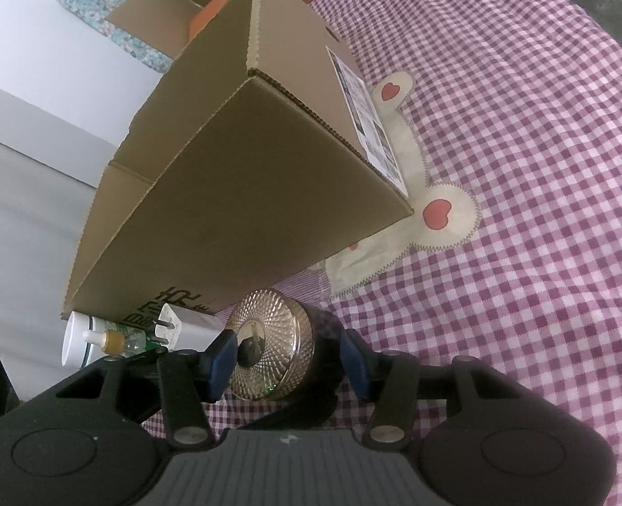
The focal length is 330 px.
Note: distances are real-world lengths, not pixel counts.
Measured point to point, the spot at pixel 171,2 and the spot at pixel 485,288 are 977 millimeters apart.
Measured point to point, the spot at pixel 149,49 and the spot at pixel 88,4 are 382 millimeters apart.
Measured point to point, the spot at pixel 382,2 and the spot at pixel 266,67 are 270 millimeters apart.
The range offset of the spot at pixel 88,4 beyond the spot at pixel 382,2 is 612 millimeters.
The photo places the spot at pixel 266,67 at a depth of 103 millimeters.
The camera is separated from the spot at pixel 485,288 by 132 millimeters.
The spot at pixel 171,2 appears at a camera distance of 660 millimeters.
The distance from the camera to the spot at pixel 149,49 comes out to 1136 millimeters.
